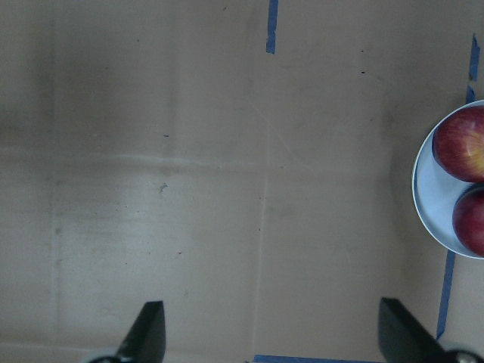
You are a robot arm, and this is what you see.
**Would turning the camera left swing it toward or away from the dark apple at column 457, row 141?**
Away from.

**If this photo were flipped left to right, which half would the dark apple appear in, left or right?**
Left.

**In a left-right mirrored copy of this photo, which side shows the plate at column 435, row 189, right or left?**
Left.

